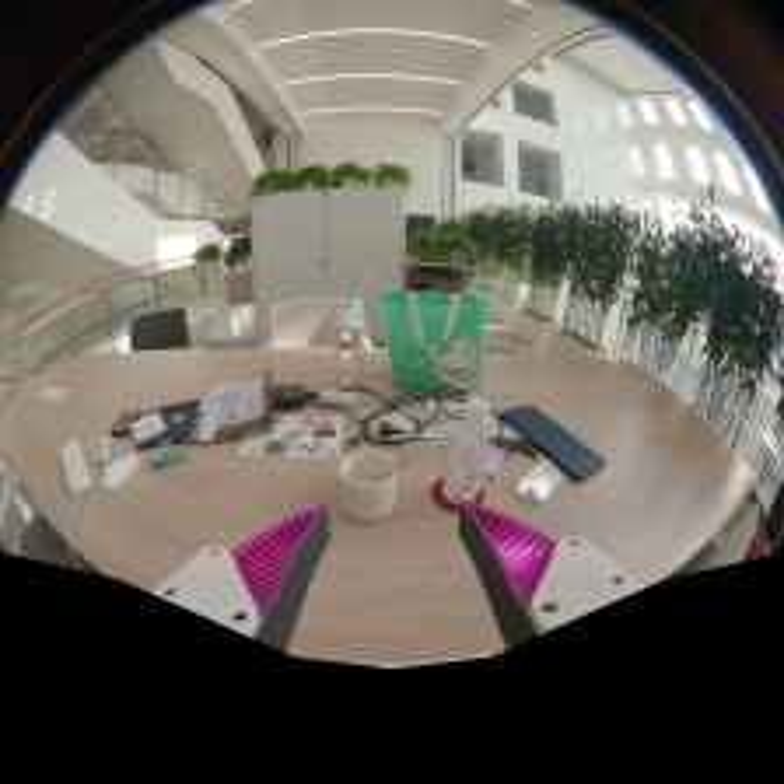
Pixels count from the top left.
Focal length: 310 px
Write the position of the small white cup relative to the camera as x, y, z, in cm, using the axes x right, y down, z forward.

(-4.4, 15.0, 40.3)

